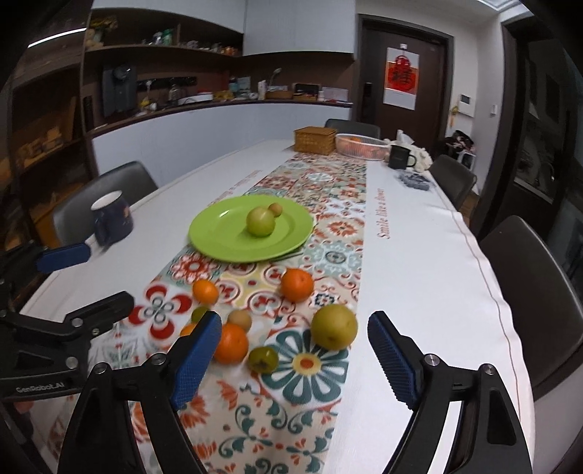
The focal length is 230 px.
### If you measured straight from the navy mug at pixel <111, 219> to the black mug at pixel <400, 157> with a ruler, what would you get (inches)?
37 in

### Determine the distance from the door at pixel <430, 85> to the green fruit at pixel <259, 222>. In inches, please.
96 in

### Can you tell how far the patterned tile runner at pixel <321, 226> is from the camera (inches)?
16 in

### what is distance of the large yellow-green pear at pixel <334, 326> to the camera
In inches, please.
8 in

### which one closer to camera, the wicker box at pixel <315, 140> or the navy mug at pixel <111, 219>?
the navy mug

